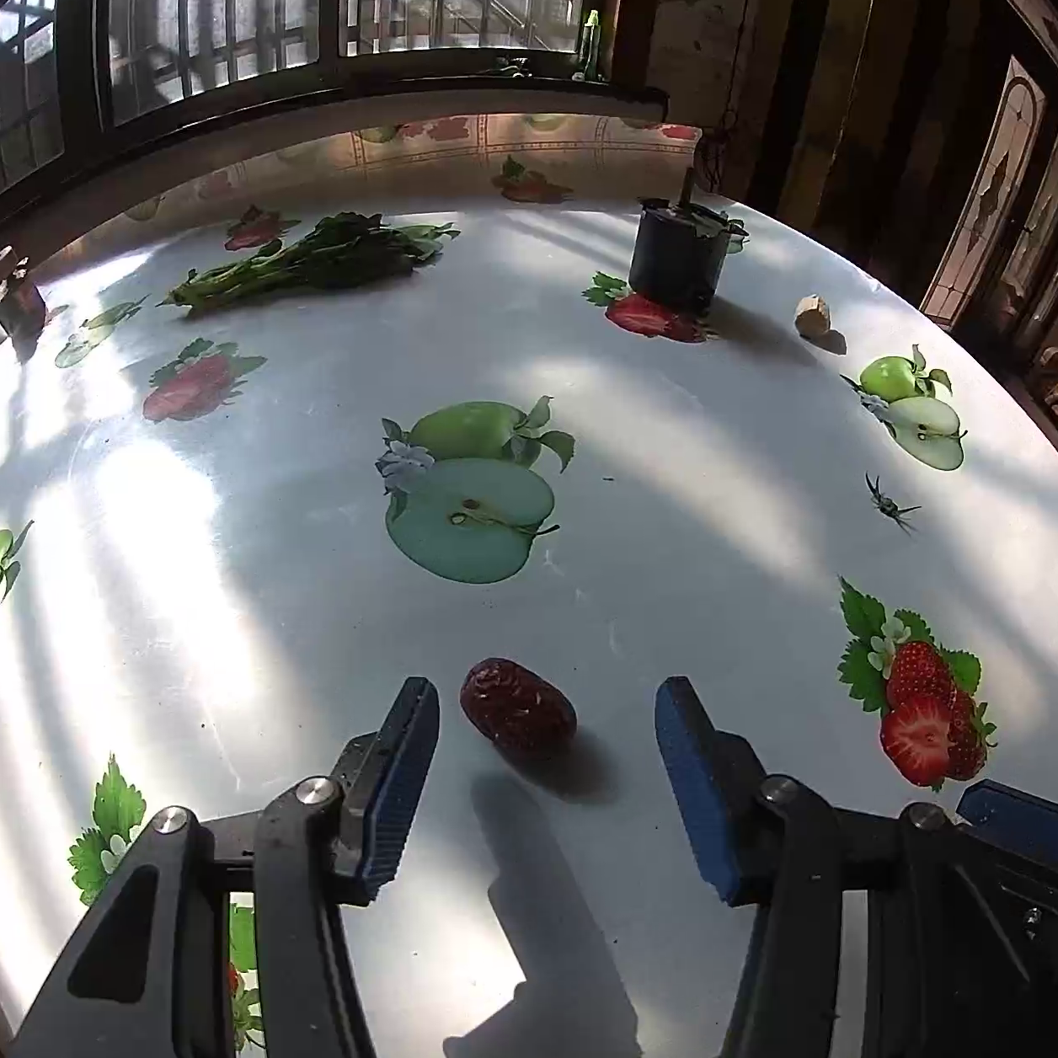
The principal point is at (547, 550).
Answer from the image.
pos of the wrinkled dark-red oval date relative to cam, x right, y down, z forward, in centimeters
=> (-0.7, 3.9, 12.6)
